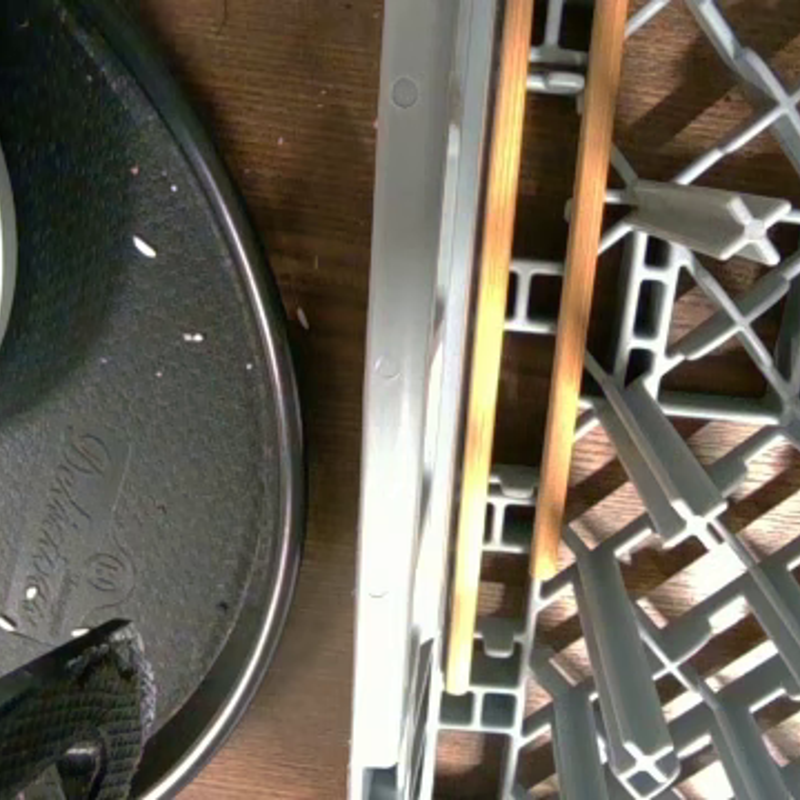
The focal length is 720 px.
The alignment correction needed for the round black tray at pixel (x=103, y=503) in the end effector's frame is 123 mm left and 54 mm down.
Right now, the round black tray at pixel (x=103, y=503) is 181 mm from the gripper tips.
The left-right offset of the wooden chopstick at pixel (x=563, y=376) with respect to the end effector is 19 mm right.
